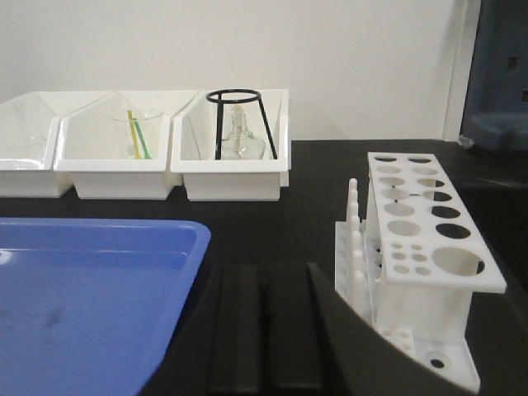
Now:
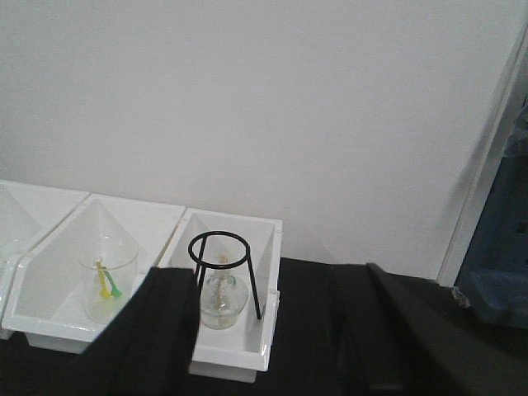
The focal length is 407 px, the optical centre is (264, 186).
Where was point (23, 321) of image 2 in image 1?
[71, 162]
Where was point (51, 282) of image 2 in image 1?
[90, 148]
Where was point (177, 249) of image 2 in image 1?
[195, 109]
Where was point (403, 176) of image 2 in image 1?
[395, 33]
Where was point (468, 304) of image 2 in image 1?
[472, 143]
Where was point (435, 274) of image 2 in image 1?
[440, 132]
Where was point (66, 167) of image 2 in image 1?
[89, 77]
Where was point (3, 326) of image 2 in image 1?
[54, 169]
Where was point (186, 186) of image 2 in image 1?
[198, 80]
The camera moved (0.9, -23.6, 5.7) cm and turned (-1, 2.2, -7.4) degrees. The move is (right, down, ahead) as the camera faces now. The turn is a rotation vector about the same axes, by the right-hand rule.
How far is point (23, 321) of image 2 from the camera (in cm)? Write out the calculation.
In image 1: (71, 162)
Lens distortion: small
Corrected for the turn = (71, 162) rotated by (1, -2.2, 7.4) degrees = (56, 128)
Disparity in y = 128 - 321 = -193 px
Pixels from centre = 128 - 186 = -58 px
Depth = (focal length × move down - pixels from centre × move ahead) / disparity = (407 × (-23.6) - (-58) × 5.7) / (-193) = (-9605.2 - (-330.6)) / (-193) = -9274.6 / (-193) = 48.1 cm
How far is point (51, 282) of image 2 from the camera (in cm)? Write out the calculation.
In image 1: (90, 148)
Lens distortion: small
Corrected for the turn = (90, 148) rotated by (1, -2.2, 7.4) degrees = (78, 117)
Disparity in y = 117 - 282 = -165 px
Pixels from centre = 117 - 186 = -69 px
Depth = (focal length × move down - pixels from centre × move ahead) / disparity = (407 × (-23.6) - (-69) × 5.7) / (-165) = (-9605.2 - (-393.3)) / (-165) = -9211.9 / (-165) = 55.8 cm
